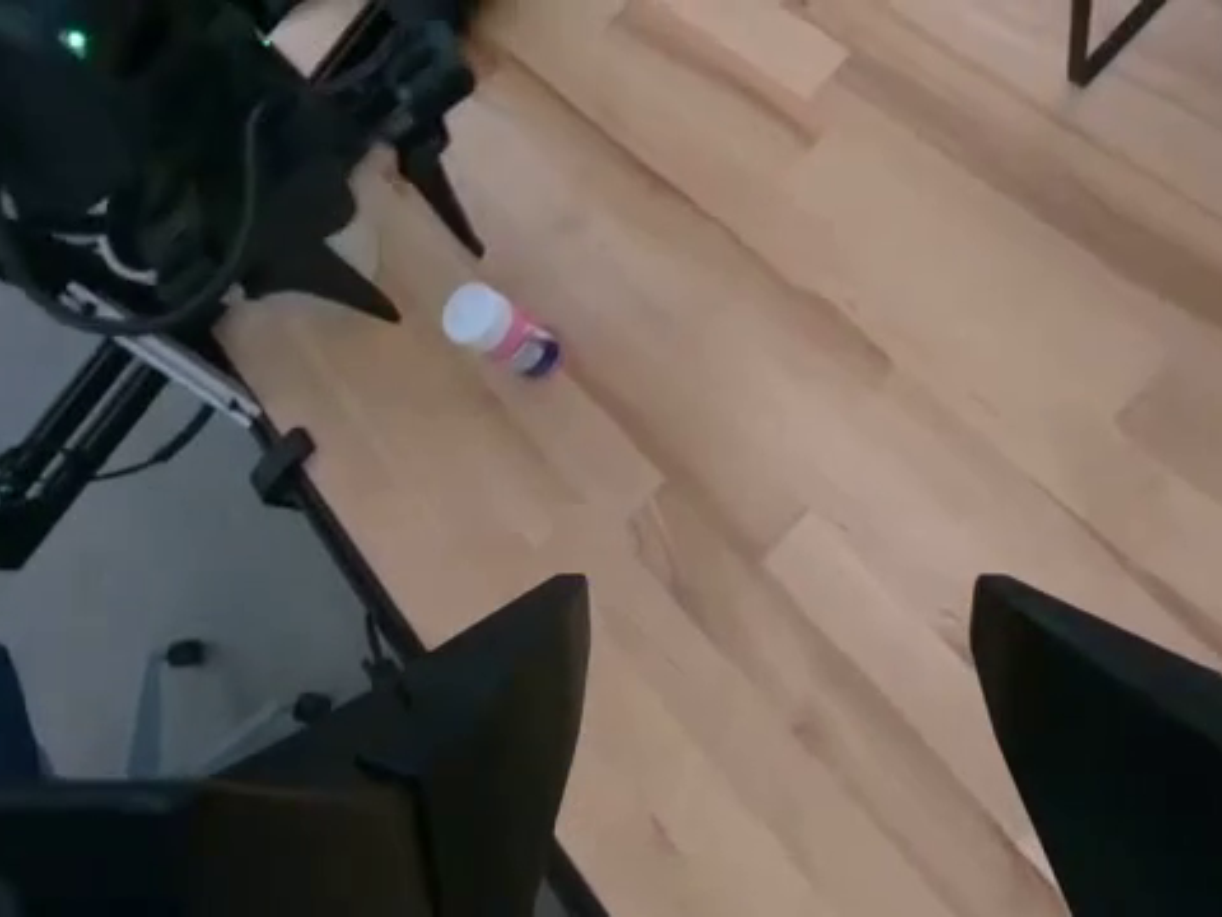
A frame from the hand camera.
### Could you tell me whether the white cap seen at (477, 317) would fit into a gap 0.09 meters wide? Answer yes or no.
yes

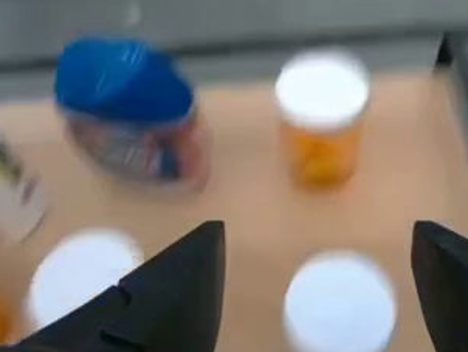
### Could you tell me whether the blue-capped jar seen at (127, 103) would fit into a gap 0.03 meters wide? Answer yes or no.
no

